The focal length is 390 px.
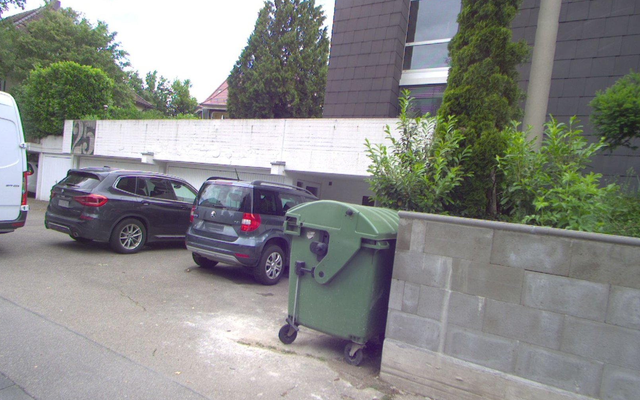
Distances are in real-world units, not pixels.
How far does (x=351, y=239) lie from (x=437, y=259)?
73cm

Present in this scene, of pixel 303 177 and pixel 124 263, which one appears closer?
pixel 124 263

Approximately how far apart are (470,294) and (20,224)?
704 cm

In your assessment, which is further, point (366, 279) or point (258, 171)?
point (258, 171)

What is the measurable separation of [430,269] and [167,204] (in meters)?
6.67

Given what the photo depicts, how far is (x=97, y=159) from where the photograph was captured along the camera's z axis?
51.1 feet

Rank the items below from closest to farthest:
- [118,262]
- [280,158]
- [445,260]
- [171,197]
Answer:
1. [445,260]
2. [118,262]
3. [171,197]
4. [280,158]

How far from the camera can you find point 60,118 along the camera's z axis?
16.0 meters

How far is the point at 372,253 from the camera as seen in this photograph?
3.44 m

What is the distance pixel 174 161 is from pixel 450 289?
11.1 meters

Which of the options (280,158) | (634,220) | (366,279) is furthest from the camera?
(280,158)

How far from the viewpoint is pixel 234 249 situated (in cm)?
607

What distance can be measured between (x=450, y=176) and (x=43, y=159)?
19205 mm

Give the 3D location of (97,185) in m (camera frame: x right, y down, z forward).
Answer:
(-4.18, -0.26, 7.14)

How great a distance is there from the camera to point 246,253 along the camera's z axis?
19.8 ft

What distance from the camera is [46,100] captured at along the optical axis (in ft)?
53.4

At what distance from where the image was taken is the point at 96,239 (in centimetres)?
712

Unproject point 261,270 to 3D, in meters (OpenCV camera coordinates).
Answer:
(-0.95, 1.10, 6.19)

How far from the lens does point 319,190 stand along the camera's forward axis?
12.4 m

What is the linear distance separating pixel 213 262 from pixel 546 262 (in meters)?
5.49

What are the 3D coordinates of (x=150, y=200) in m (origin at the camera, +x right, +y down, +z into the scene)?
(-3.53, 0.01, 7.97)

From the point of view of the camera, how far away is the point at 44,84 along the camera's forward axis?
16.3 metres

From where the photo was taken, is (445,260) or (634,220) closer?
(445,260)
